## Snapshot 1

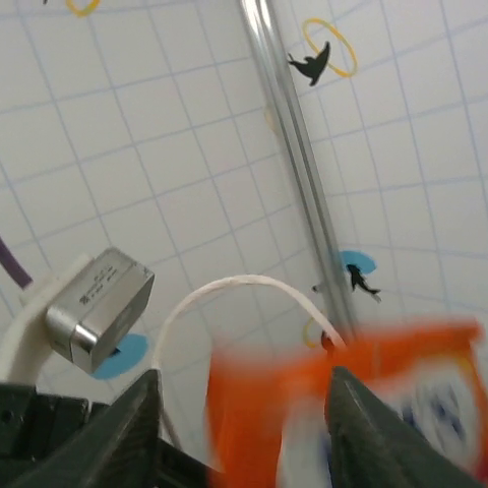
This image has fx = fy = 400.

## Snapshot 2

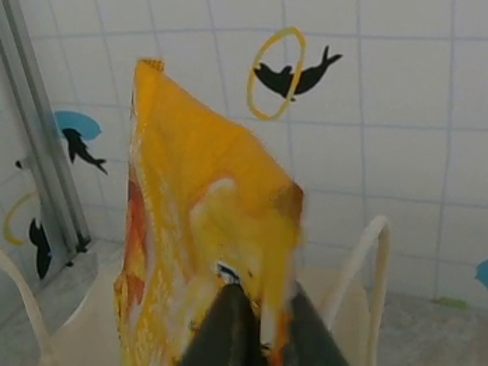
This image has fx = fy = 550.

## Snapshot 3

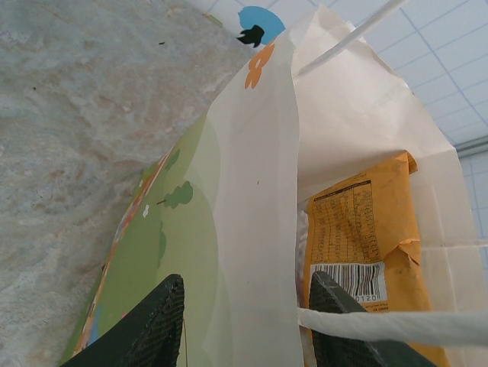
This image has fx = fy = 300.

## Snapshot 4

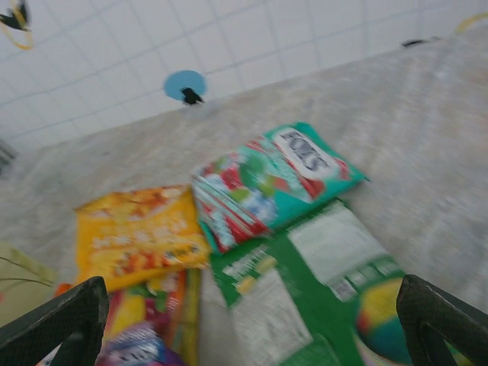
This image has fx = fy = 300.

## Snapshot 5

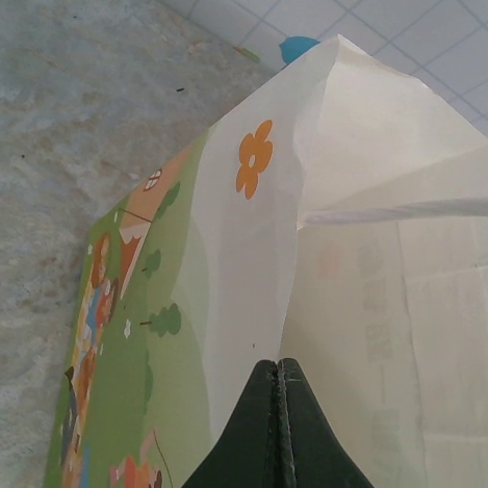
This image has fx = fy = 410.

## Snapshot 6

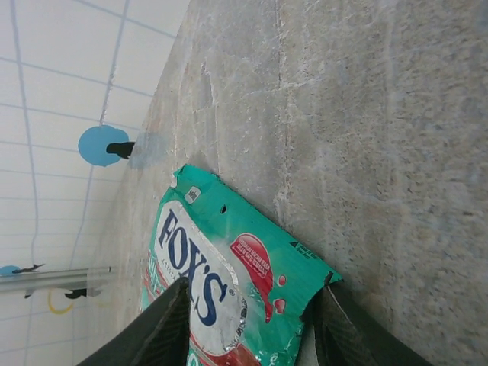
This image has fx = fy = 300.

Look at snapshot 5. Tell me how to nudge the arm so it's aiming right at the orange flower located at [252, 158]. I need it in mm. Left: 7 millimetres, then up: 39 millimetres
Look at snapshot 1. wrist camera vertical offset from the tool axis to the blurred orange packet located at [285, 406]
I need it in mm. Down: 32 millimetres
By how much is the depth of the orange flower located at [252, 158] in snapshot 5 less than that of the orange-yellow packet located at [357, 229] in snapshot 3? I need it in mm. 69 millimetres
